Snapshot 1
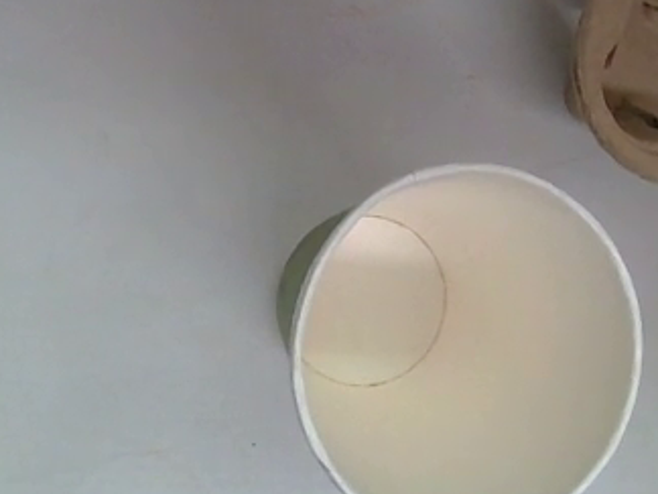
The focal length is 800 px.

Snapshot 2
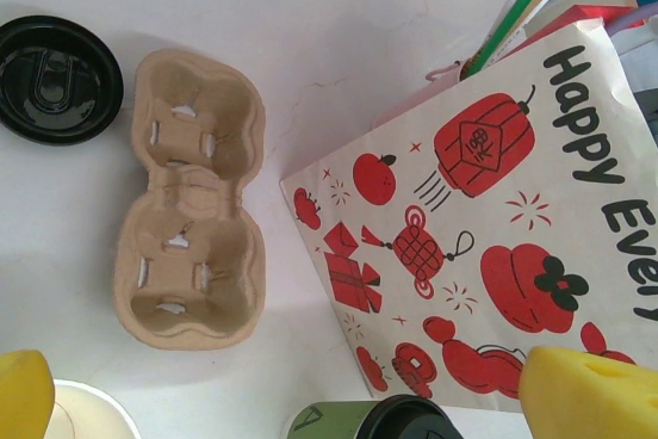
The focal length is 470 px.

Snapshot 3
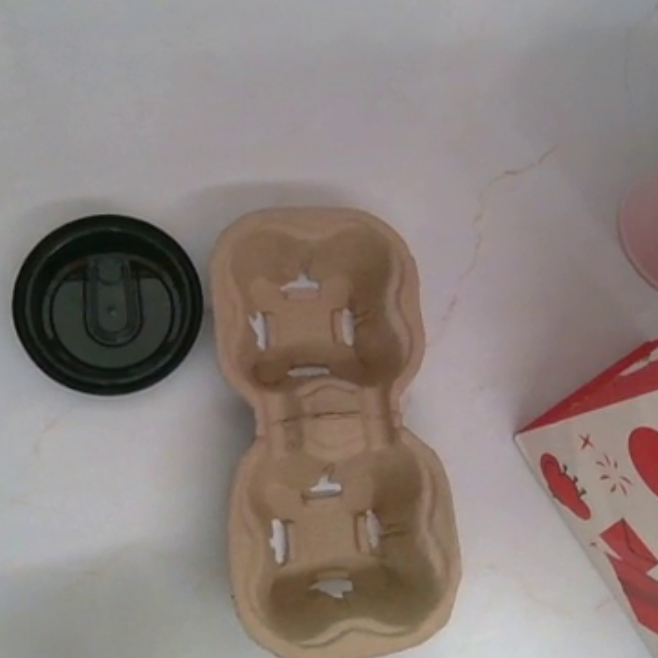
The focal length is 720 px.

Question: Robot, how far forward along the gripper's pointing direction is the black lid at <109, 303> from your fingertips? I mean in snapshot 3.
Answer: Along where the gripper points, the separation between its tips and the black lid at <109, 303> is 269mm.

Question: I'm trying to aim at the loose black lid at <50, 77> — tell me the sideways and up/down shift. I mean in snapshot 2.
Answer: Before approaching the loose black lid at <50, 77>, the arm must first move 163mm left and 6mm up.

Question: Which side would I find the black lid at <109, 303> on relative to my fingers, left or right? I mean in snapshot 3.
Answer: To line up with the black lid at <109, 303>, the gripper must shift left.

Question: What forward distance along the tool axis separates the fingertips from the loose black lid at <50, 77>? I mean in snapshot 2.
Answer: Along the gripper's pointing direction, the loose black lid at <50, 77> lies ahead of the fingertips by 262mm.

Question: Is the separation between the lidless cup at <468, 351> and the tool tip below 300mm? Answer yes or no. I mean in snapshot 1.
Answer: yes

